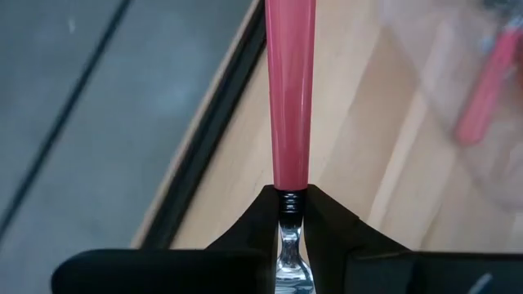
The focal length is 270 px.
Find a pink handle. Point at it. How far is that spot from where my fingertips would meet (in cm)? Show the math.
Where the fingertips would meet: pixel (288, 195), depth ≈ 11.0 cm
Pink handle: pixel (289, 13), depth ≈ 8.9 cm
Ahead = object depth - fingertip depth = 8.9 - 11.0 = -2.1 cm
Right of the fingertips ≈ -0.1 cm
Down from the fingertips ≈ -6.5 cm
Distance = √(ahead² + right² + down²) = √((-2.1)² + (-0.1)² + (-6.5)²) = 6.8 cm
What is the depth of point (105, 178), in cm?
123.2
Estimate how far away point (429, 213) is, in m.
0.205
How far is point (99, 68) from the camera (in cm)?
140.6
